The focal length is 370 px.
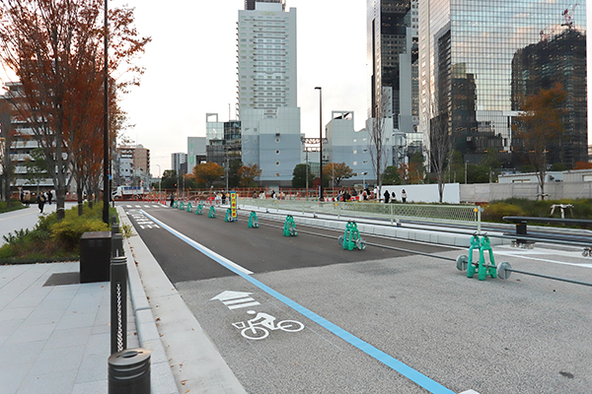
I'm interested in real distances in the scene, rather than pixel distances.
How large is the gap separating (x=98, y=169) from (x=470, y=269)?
24.6 metres

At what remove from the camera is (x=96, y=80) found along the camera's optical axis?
1347 cm

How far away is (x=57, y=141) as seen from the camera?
1173cm

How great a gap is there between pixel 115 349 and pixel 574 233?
17.3 meters

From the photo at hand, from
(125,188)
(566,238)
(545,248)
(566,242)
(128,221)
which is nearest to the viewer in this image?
(566,242)

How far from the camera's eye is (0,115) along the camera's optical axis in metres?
28.7

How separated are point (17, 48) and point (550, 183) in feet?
99.5

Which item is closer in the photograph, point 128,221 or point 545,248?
point 545,248

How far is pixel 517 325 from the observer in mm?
4855

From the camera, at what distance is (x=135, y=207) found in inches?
1721

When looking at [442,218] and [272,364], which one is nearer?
[272,364]

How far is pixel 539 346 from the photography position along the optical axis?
13.8 feet

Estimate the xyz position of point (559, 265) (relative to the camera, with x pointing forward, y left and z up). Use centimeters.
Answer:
(866, -624, -162)

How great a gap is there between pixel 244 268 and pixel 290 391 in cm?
569

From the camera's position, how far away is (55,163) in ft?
40.6

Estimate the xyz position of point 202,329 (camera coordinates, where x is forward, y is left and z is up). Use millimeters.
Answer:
(4832, 1231, -1753)

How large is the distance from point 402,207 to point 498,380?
1463cm

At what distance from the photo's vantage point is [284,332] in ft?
15.4

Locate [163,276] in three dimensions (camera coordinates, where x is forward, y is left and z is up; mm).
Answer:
(7934, 2878, -1722)

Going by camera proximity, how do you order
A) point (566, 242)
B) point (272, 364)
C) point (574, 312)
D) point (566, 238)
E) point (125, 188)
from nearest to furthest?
point (272, 364)
point (574, 312)
point (566, 242)
point (566, 238)
point (125, 188)

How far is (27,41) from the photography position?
432 inches

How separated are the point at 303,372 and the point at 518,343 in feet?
8.57

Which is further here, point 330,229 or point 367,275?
point 330,229
